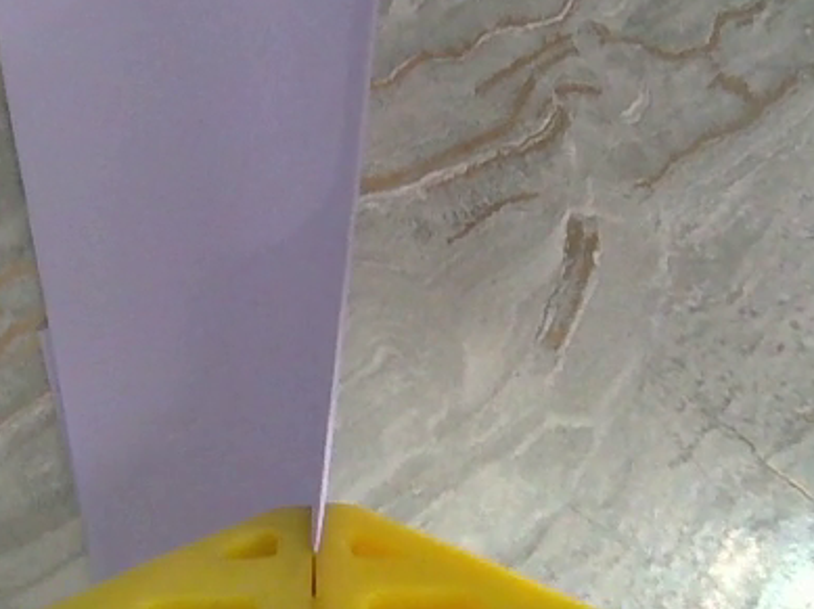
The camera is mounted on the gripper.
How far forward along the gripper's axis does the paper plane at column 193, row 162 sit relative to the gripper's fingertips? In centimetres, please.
Roughly 5.5 centimetres.
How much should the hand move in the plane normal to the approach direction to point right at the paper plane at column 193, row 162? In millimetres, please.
Left: 18 millimetres / up: 27 millimetres.
